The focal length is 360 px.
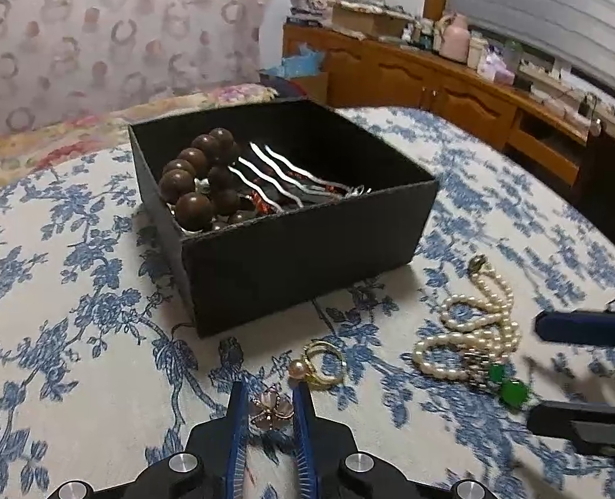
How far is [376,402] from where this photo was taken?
13.8 cm

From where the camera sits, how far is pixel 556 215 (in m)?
0.306

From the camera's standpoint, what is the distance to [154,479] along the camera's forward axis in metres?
0.063

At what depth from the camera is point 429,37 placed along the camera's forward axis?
158.1 cm

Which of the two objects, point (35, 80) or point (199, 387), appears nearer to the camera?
point (199, 387)

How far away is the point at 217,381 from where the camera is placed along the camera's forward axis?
136 mm

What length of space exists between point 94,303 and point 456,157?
354 millimetres

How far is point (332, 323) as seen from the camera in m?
0.167

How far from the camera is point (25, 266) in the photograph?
0.562 feet

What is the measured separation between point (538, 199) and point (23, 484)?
0.448 meters

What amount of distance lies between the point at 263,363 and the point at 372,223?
0.255ft

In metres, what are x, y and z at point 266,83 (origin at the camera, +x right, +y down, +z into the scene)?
(-0.158, -0.722, 1.441)

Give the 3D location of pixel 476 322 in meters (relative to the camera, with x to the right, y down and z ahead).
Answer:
(0.091, 0.036, 0.176)

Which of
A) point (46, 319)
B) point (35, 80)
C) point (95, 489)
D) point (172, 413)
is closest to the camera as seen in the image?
point (95, 489)

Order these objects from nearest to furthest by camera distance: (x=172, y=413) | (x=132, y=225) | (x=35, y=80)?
(x=172, y=413) < (x=132, y=225) < (x=35, y=80)

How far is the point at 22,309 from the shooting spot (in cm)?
14.7

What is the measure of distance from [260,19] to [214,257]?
2.227m

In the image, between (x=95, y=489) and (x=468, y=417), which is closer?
(x=95, y=489)

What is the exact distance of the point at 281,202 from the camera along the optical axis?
22.6cm

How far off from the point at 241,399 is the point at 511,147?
1.425 meters

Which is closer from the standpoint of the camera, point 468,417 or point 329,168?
point 468,417

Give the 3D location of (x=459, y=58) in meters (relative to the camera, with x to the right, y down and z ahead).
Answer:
(0.719, -0.910, 1.420)

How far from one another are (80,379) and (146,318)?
4.3cm
